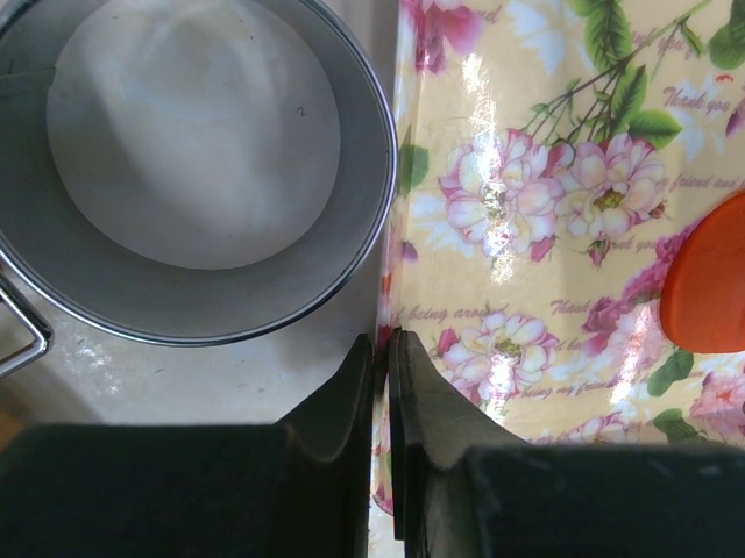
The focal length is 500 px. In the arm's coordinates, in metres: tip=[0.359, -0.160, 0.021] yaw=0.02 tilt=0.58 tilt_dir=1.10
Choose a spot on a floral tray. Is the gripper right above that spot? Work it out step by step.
Floral tray: pixel (597, 113)
Spot straight below the gripper: (389, 344)
Gap right in the image ≈ 0.059 m
Gap up in the image ≈ 0.066 m
Image right, in the arm's axes = (cos(yaw), sin(yaw)) = (cos(0.02), sin(0.02)) = (1.000, 0.020)
Image up, in the arm's axes = (-sin(yaw), cos(yaw)) = (-0.020, 1.000)
Move = gap right * image right + gap up * image up = 0.059 * (1.000, 0.020) + 0.066 * (-0.020, 1.000) = (0.058, 0.067) m
New position = tip + move = (0.359, -0.160) + (0.058, 0.067) = (0.417, -0.093) m
Length of the move = sqrt(0.058^2 + 0.067^2) = 0.089 m
Lined up (within 0.02 m)? 0.089 >= 0.02, so no
